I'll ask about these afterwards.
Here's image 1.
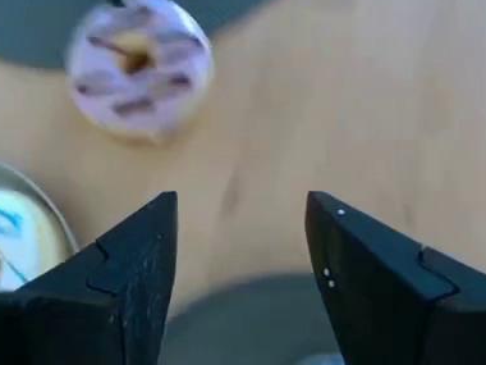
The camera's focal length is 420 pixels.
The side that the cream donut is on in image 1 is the left.
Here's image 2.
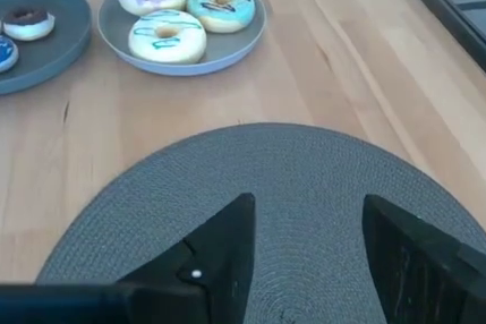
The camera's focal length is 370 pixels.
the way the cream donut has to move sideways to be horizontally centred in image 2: right.
